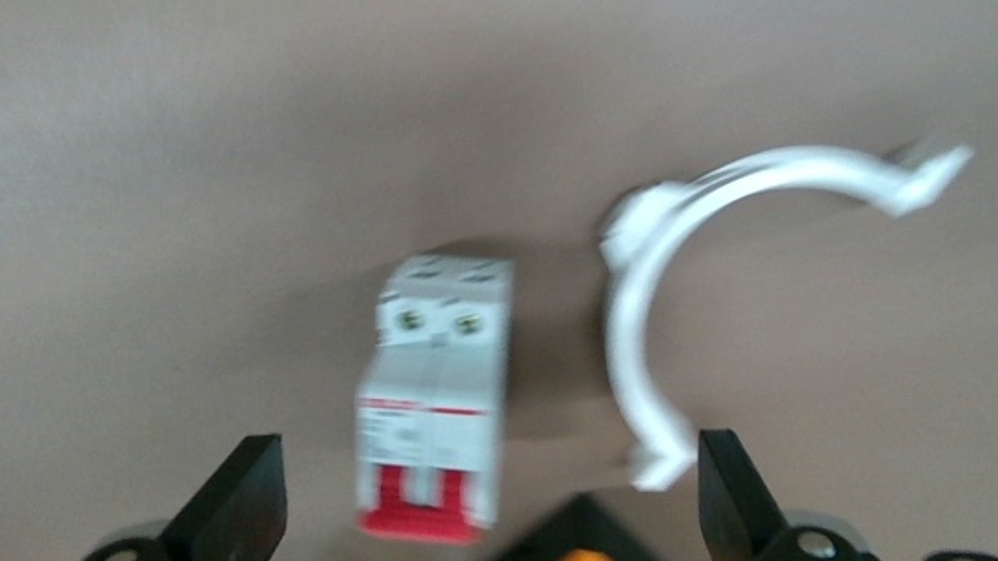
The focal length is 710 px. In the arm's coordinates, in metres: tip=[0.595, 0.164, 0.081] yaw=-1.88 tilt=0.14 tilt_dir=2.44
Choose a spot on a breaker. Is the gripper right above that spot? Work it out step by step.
Breaker: pixel (434, 421)
Going straight down, the gripper lands at: (510, 339)
Gap right in the image ≈ -0.020 m
Gap up in the image ≈ -0.013 m
Image right, in the arm's axes = (cos(yaw), sin(yaw)) = (cos(-1.88), sin(-1.88)) = (-0.304, -0.953)
Image up, in the arm's axes = (-sin(yaw), cos(yaw)) = (0.953, -0.304)
Move = gap right × image right + gap up × image up = -0.020 × (-0.304, -0.953) + (-0.013) × (0.953, -0.304) = (-0.006, 0.023) m
Target = tip + move = (0.595, 0.164) + (-0.006, 0.023) = (0.589, 0.187) m
Length of the move = √((-0.006)² + 0.023²) = 0.024 m
Lined up (within 0.02 m)? 0.024 ≥ 0.02, so no
